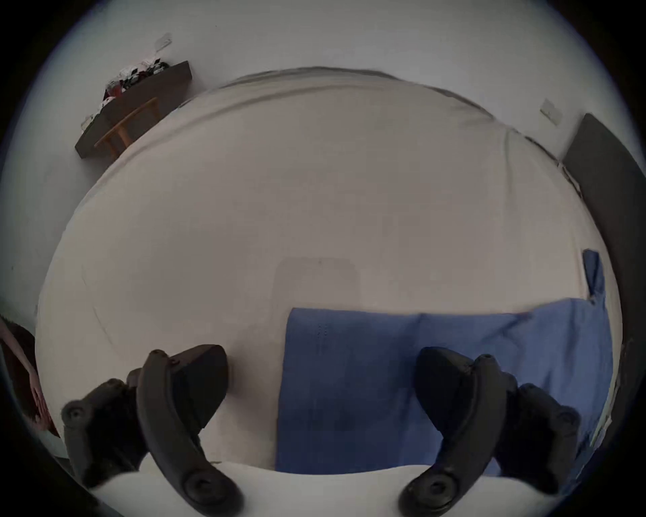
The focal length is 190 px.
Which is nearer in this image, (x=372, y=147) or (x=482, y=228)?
(x=482, y=228)

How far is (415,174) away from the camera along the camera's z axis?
16.1 cm

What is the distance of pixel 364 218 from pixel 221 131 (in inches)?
10.48

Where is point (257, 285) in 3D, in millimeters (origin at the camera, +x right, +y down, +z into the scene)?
(-39, 16, 109)

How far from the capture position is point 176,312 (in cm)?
9.9

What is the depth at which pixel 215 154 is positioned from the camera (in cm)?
18.8

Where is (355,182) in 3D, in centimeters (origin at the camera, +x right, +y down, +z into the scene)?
(2.7, -6.4, 15.2)

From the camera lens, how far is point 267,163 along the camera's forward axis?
0.170m

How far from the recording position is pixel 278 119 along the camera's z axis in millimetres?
230

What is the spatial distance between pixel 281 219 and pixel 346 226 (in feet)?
0.150

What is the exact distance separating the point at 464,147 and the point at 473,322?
0.271m

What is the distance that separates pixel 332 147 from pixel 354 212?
0.325 ft

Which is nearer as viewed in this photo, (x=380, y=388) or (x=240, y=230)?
(x=380, y=388)

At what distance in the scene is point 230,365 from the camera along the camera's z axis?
0.285 feet

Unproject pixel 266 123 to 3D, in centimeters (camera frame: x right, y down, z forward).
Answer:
(-8.2, -19.6, 22.4)

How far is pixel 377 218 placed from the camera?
13.3 cm

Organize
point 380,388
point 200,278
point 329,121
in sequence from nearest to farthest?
point 380,388, point 200,278, point 329,121

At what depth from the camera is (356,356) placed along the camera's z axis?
0.294 feet

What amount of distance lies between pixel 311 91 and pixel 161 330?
485 millimetres

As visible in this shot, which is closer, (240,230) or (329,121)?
(240,230)

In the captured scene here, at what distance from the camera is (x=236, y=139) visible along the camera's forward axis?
0.667ft

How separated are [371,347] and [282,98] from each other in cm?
43.5

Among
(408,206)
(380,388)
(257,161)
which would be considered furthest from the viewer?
(257,161)
